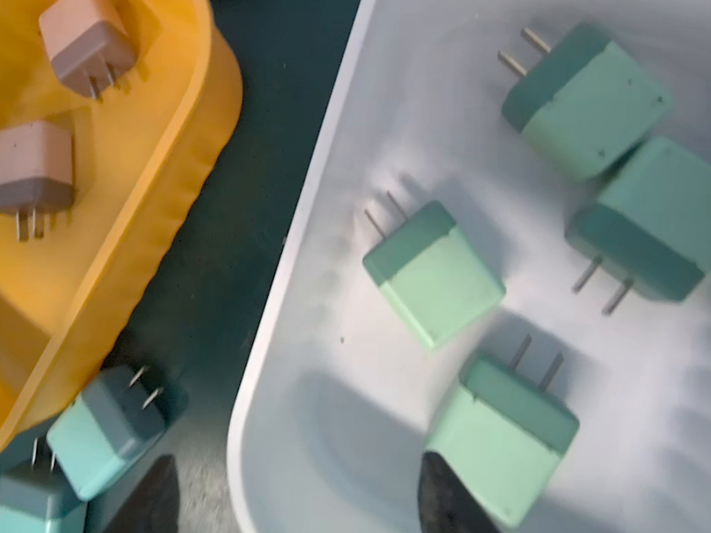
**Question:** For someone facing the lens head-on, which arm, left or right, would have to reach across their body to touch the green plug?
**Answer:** right

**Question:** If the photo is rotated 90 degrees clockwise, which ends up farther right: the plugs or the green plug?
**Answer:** the plugs

